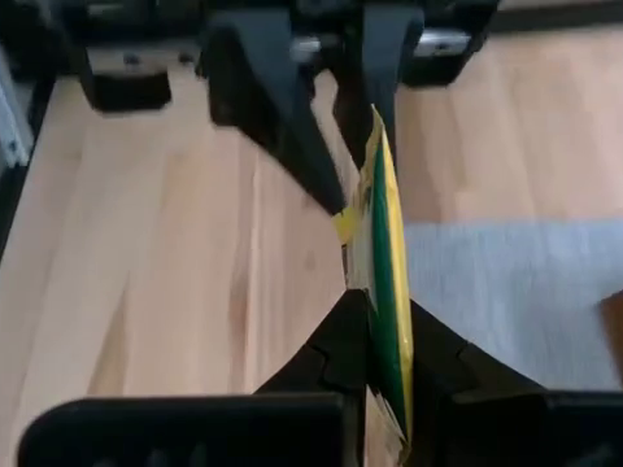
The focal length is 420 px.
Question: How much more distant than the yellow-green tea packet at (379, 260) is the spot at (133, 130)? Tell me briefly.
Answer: Roughly 13.6 inches farther from the camera.

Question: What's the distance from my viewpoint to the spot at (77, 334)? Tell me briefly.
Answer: Somewhere near 13.8 inches.

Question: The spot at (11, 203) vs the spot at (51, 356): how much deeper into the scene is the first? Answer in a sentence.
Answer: My estimate is 2.6 inches.

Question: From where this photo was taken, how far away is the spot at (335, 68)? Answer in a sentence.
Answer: The camera is 7.5 inches from the spot at (335, 68).

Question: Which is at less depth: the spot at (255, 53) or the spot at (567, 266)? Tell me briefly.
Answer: Going with the spot at (255, 53).

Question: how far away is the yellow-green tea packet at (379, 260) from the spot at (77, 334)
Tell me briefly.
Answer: roughly 13.6 inches

